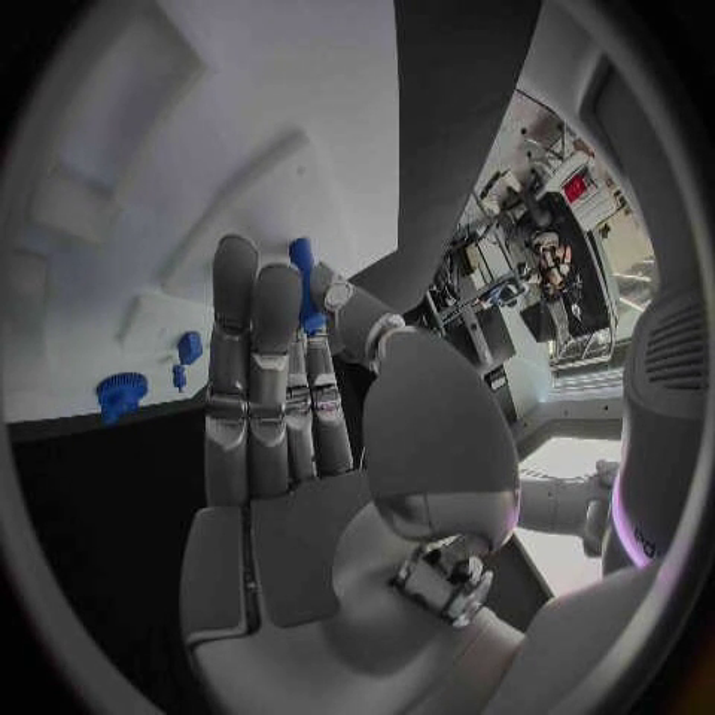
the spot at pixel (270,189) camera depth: 8.5 centimetres
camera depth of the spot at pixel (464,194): 17.0 centimetres
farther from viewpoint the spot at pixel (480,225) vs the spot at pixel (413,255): the spot at pixel (480,225)
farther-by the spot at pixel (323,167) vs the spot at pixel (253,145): 2.8 centimetres
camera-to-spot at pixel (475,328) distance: 114.2 centimetres
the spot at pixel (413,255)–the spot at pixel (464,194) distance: 10.3 centimetres
